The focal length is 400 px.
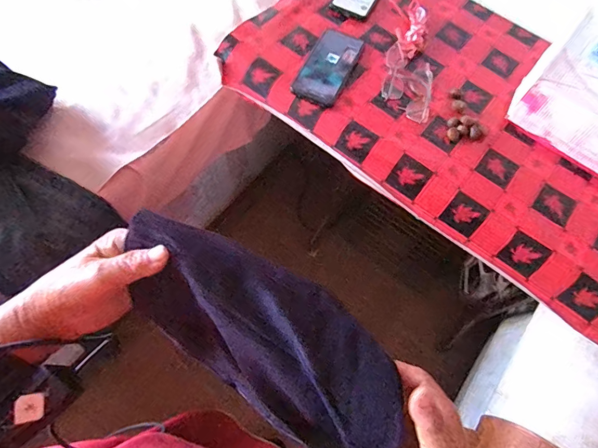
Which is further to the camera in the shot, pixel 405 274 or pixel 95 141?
pixel 405 274

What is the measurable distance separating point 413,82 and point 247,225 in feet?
2.80

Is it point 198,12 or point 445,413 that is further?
point 198,12

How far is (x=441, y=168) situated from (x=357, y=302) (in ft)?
2.76

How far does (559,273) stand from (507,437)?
286mm

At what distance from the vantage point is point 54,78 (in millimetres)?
710

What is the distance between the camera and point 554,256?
55.7 centimetres

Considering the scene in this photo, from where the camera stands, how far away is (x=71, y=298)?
299mm

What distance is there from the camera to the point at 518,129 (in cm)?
65.5

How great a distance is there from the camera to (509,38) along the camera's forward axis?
740mm

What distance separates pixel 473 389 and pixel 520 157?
0.59 meters

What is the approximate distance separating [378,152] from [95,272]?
45.3 cm

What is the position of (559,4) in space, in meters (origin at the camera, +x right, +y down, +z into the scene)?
(0.479, -0.403, 0.701)

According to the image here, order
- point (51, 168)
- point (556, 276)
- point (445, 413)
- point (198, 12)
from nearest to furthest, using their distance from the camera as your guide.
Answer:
point (445, 413)
point (556, 276)
point (51, 168)
point (198, 12)

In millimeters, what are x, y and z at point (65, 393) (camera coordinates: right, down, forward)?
(-175, 127, 310)

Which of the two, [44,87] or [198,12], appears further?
[198,12]

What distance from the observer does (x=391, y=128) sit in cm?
63.9

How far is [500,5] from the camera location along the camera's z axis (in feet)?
2.53

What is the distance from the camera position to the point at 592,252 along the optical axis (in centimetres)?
56.7

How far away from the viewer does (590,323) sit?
0.56 metres

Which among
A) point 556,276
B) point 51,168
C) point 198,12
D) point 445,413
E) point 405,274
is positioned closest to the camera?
point 445,413

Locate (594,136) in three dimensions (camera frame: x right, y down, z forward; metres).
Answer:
(0.437, -0.129, 0.568)

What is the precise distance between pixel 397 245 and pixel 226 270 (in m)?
1.10
